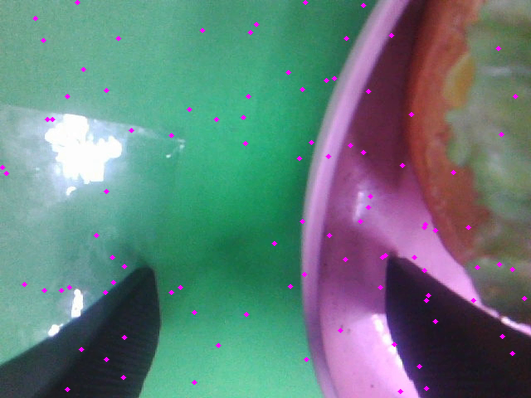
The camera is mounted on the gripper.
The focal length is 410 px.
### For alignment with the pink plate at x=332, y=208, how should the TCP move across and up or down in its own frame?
Right 1.7 centimeters; up 2.7 centimeters.

